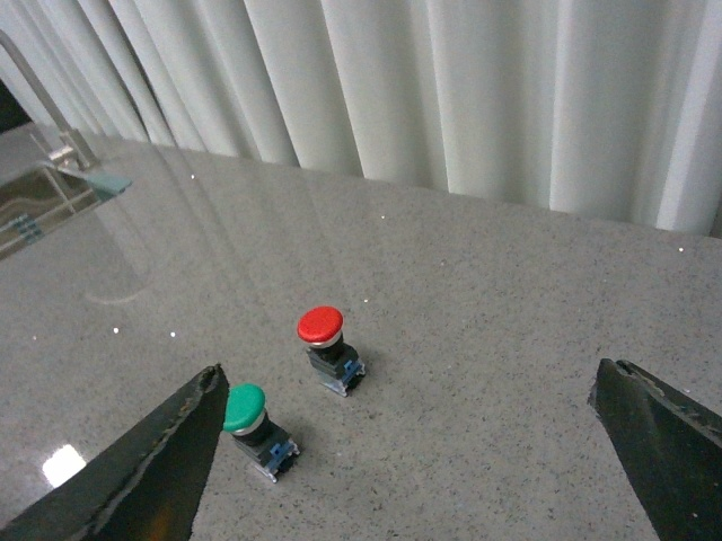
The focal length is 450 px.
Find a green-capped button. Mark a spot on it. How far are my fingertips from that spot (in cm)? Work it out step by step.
Where the fingertips would meet: at (396, 376), depth ≈ 10.0 cm
Green-capped button: at (244, 406), depth ≈ 31.3 cm
Ahead = object depth − fingertip depth = 31.3 − 10.0 = 21.3 cm
Right of the fingertips ≈ -9.0 cm
Down from the fingertips ≈ 6.9 cm
Straight-line distance = √(ahead² + right² + down²) = √(21.3² + (-9.0)² + 6.9²) = 24.1 cm
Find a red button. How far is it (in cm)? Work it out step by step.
Location: (322, 321)
Opposite edges: (298, 325), (341, 325)
Size in the image = 341 − 298 = 43 px
Actual size ≈ 3.5 cm
Depth = focal length × actual size ÷ size in the image = 450 × 3.5 ÷ 43 = 36.6 cm
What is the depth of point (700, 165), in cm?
42.4
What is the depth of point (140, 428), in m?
0.076
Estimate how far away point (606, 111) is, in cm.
45.4
